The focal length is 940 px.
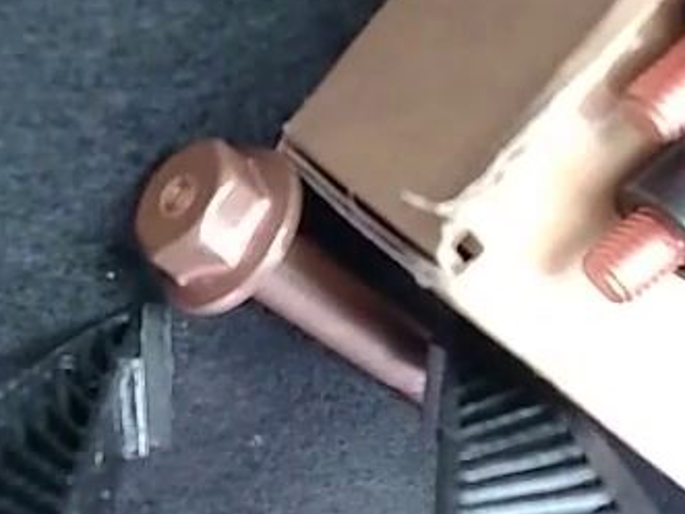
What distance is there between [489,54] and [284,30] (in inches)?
1.06

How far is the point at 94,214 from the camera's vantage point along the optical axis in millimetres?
116

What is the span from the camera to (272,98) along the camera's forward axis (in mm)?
119

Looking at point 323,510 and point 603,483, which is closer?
point 603,483

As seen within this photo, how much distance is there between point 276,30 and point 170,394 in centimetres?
5.2

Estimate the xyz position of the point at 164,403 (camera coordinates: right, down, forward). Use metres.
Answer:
(-0.024, 0.020, 0.127)

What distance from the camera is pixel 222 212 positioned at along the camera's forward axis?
0.355 ft

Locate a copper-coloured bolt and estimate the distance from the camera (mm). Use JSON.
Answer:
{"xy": [216, 226], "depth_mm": 108}

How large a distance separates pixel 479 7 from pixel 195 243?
0.138 feet

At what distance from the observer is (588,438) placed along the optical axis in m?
0.11

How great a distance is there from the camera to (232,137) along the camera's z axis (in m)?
0.12

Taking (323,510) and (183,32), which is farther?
(323,510)

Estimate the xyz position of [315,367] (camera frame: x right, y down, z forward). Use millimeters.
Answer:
(-4, 17, 144)

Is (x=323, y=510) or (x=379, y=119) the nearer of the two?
(x=379, y=119)

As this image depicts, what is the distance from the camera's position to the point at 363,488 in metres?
0.16

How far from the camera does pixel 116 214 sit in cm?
11.7

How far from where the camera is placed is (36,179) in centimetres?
11.1
